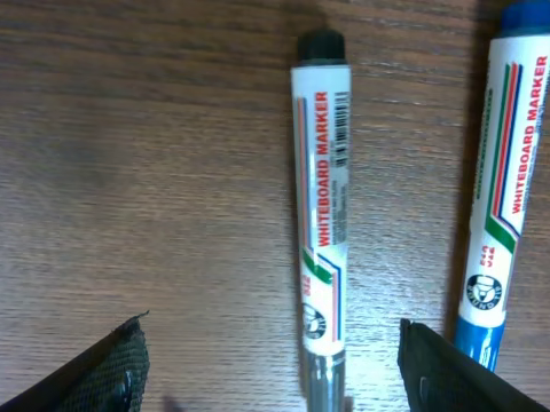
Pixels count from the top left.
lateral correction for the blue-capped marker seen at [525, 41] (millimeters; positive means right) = +67
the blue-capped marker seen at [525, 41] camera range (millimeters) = 99
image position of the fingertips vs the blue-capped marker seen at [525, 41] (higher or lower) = lower
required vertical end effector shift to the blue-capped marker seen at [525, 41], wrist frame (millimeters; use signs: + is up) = +70
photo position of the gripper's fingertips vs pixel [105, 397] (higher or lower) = higher
